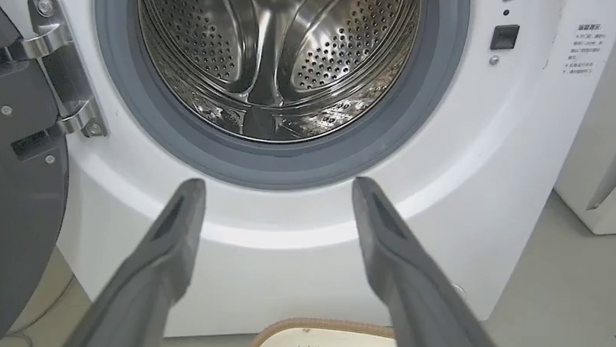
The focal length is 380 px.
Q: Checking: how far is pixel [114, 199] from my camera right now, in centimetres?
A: Looking through the camera, pixel [114, 199] is about 41.4 centimetres away.
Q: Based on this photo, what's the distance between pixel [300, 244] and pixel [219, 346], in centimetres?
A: The estimated distance from pixel [219, 346] to pixel [300, 244] is 27.4 centimetres.
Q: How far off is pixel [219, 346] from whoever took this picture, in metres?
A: The depth of pixel [219, 346] is 0.615 metres.
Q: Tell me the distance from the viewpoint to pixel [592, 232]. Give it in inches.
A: In camera coordinates, pixel [592, 232] has a depth of 31.2 inches.
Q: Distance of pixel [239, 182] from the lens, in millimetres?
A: Pixel [239, 182] is at a depth of 439 millimetres.
